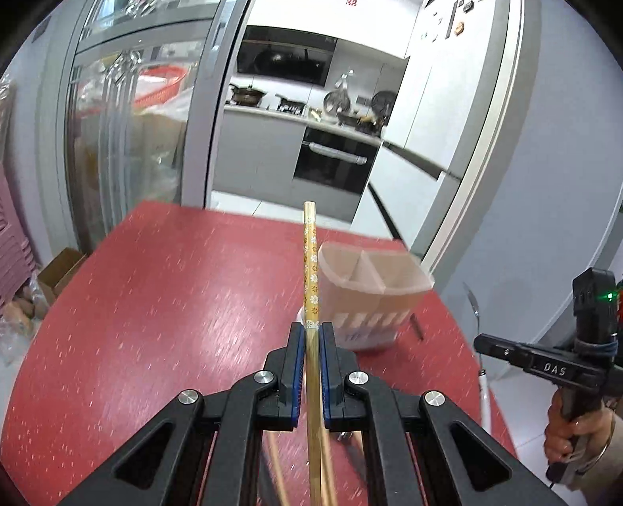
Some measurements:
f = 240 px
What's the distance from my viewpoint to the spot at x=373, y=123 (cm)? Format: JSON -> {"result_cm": 179.7}
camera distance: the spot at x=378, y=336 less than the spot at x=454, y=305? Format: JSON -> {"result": true}
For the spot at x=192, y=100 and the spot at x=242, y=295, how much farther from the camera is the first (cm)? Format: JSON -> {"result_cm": 5.9}
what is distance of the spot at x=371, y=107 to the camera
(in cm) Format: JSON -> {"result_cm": 192.7}
